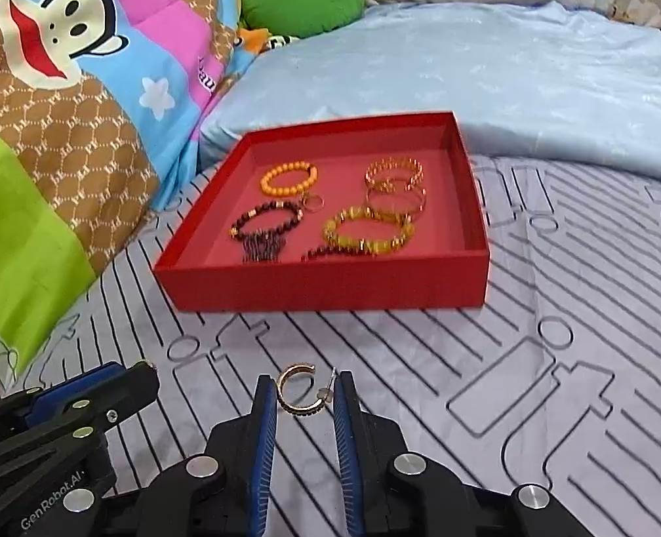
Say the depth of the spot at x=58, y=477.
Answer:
0.077 meters
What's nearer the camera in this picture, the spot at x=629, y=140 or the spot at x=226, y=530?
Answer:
the spot at x=226, y=530
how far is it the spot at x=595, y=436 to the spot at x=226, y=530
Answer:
0.214 meters
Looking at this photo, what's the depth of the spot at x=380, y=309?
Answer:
0.279 meters
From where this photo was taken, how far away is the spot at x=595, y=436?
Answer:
0.180 meters
